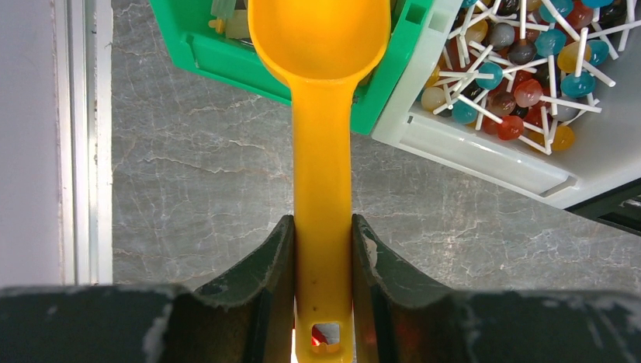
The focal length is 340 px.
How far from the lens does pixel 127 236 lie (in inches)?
10.19

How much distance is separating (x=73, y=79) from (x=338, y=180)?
0.859ft

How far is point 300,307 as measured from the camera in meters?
0.124

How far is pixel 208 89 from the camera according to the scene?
227 millimetres

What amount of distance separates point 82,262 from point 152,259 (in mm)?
95

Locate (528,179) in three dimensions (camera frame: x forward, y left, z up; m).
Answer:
(0.182, -0.115, 0.001)

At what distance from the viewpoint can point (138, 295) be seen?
3.4 cm

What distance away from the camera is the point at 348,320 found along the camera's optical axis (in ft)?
0.409

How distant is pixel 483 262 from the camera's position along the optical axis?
9.22 inches

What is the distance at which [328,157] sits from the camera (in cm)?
12.6

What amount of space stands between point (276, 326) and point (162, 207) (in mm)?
203

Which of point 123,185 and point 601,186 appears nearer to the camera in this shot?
point 601,186

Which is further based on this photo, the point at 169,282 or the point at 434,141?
the point at 169,282

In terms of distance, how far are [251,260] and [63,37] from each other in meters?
0.283

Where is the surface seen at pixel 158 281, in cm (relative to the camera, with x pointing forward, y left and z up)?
(26.5, 12.7, -7.9)

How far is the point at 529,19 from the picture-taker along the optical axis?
17.7 centimetres

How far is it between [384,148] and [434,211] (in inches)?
2.22

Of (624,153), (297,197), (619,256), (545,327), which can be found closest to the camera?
(545,327)

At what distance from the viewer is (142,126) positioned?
23.8 cm

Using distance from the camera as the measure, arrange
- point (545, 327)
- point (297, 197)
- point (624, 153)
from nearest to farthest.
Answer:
point (545, 327), point (297, 197), point (624, 153)

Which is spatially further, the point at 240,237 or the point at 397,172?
the point at 240,237

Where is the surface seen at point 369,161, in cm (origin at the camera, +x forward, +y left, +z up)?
(22.6, -3.3, 1.4)

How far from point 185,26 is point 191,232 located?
5.67 inches
